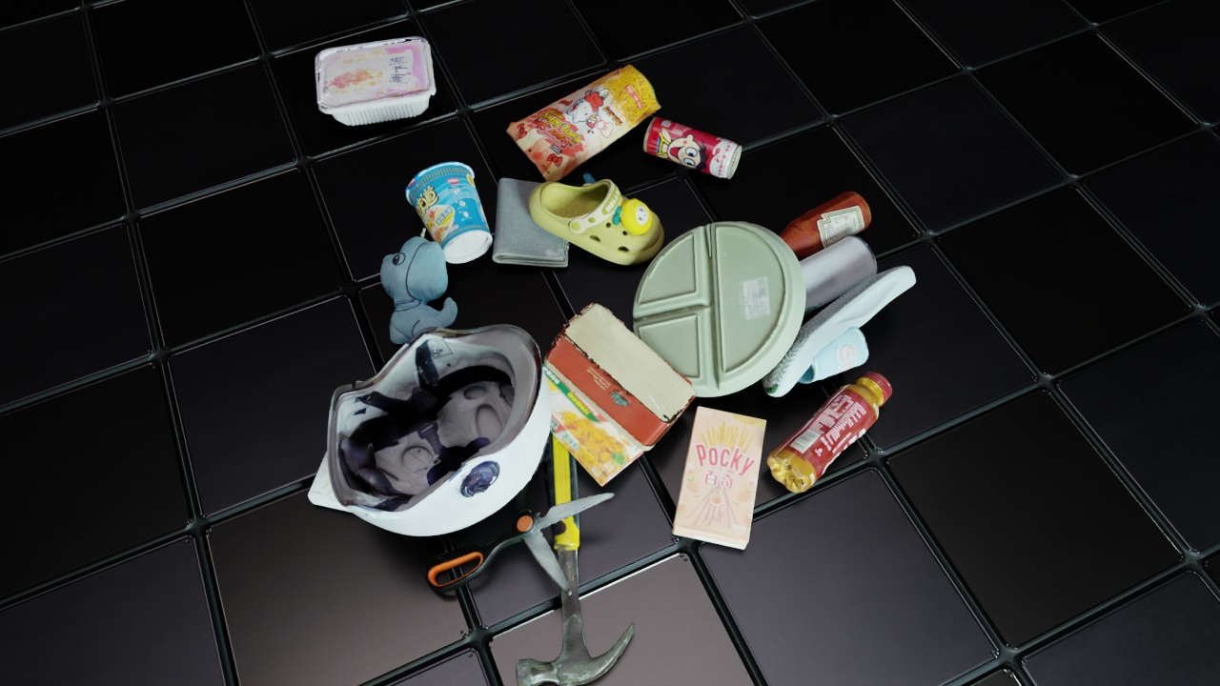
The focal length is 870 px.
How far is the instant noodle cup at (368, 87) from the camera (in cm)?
132.8
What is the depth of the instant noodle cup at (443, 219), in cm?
117.8
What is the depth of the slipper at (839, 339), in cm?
106.9
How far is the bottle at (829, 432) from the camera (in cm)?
102.4
